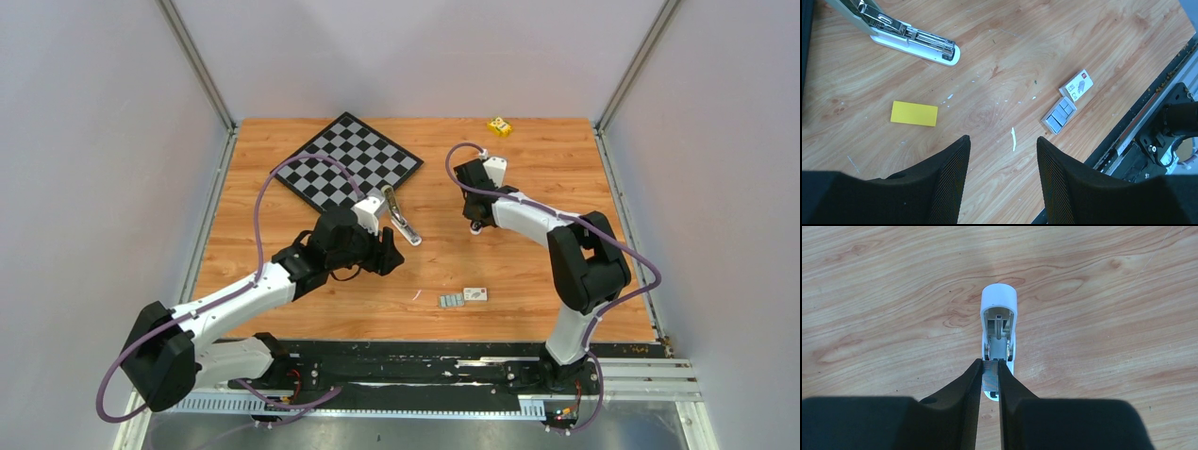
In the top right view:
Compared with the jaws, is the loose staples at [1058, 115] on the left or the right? Going by the photo, right.
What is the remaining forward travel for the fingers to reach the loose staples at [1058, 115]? Estimated 4.6 in.
